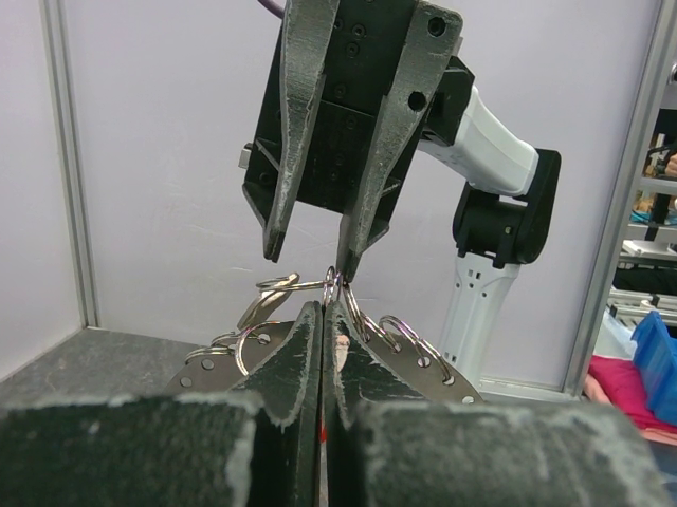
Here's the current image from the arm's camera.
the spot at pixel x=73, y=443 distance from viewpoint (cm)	3
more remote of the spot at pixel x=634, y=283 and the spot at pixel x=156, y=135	spot at pixel x=634, y=283
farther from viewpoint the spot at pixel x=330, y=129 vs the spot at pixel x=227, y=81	spot at pixel x=227, y=81
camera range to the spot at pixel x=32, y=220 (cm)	85
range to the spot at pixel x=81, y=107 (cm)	88
